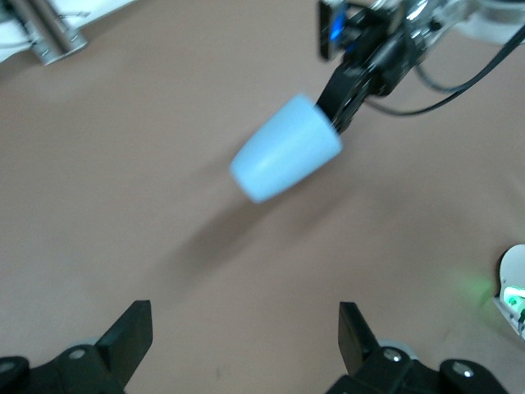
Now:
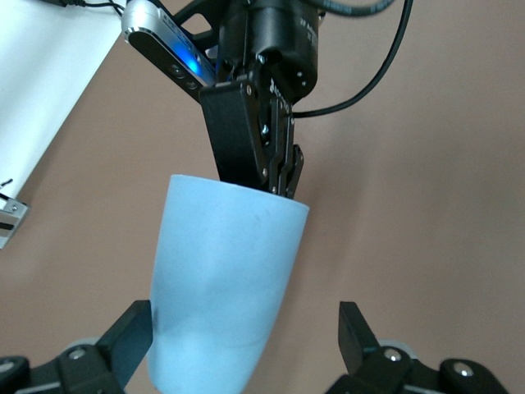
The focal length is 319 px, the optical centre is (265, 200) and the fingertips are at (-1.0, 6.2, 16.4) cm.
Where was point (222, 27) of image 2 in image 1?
[368, 29]
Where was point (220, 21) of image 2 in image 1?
[368, 25]
